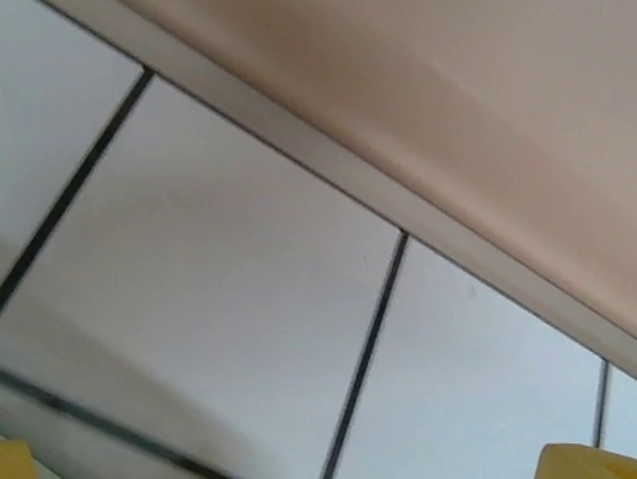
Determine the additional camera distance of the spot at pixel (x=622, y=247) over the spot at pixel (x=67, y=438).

Approx. 90 mm.

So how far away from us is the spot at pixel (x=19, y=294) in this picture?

Approx. 137 mm.

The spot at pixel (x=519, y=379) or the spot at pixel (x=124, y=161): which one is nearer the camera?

The spot at pixel (x=124, y=161).

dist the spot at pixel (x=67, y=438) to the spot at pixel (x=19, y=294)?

Approx. 36 mm.

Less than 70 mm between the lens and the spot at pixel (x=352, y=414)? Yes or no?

No.

